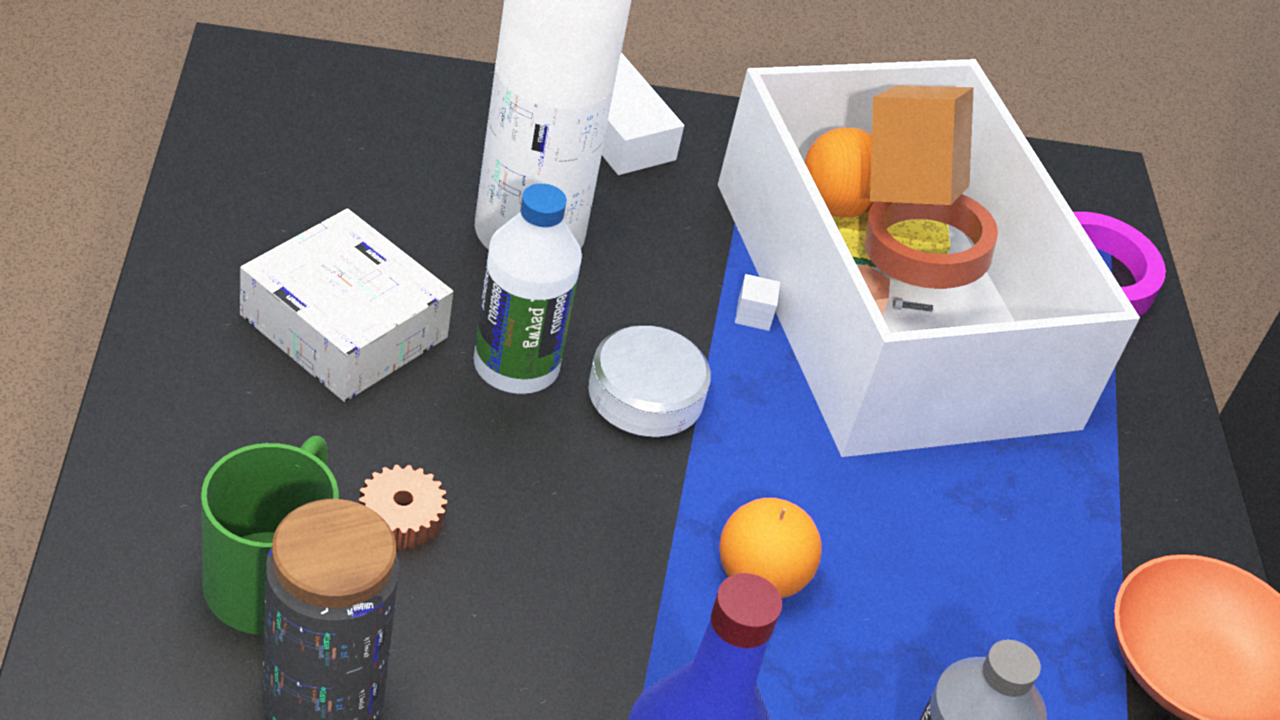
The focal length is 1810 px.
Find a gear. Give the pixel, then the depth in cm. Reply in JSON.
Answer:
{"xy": [407, 504], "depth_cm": 120.9}

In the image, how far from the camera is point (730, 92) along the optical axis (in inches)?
105.85

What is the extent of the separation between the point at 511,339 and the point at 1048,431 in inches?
16.31

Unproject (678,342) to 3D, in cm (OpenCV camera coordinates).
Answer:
(2.8, -1.3, 131.8)

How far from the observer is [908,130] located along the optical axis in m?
1.328

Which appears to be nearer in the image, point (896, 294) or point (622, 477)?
point (622, 477)

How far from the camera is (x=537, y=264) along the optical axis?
122.4 cm

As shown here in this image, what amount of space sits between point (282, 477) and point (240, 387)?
0.148 m

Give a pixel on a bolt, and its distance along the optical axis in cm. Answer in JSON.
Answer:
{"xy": [911, 305], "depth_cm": 142.8}

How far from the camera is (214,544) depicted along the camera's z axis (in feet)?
3.551

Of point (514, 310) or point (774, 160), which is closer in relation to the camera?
point (514, 310)

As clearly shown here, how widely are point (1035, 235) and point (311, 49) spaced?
624 millimetres

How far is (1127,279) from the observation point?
59.41 inches

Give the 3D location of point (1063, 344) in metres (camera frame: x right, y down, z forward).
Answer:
(0.301, -0.011, 1.288)

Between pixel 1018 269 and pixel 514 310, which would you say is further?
pixel 1018 269

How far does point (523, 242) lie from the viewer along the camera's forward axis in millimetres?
1222

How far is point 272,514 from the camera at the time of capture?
45.87 inches

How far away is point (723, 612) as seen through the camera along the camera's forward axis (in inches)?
32.31

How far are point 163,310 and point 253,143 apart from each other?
200 millimetres
